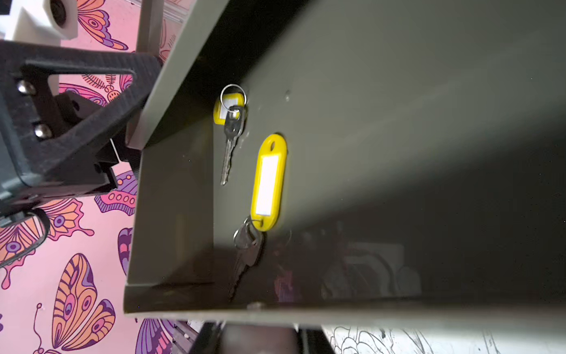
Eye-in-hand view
Query: Say whether the spot at (159, 263) sits closer to the lens than the yellow tag at pixel (269, 181) does.
A) Yes B) No
Result: B)
Query: Tell me how much more distant the spot at (58, 37) is than the spot at (280, 181).
A) 4.0 centimetres B) 7.4 centimetres
Result: A)
Query: what is distance between the spot at (159, 263) and the spot at (448, 108)
A) 1.9 centimetres B) 8.0 centimetres C) 16.2 centimetres D) 3.9 centimetres
Result: C)
Query: Is the distance from the camera to the spot at (37, 129) smaller than the distance from the camera to the spot at (390, 144)?
A) No B) Yes
Result: A)
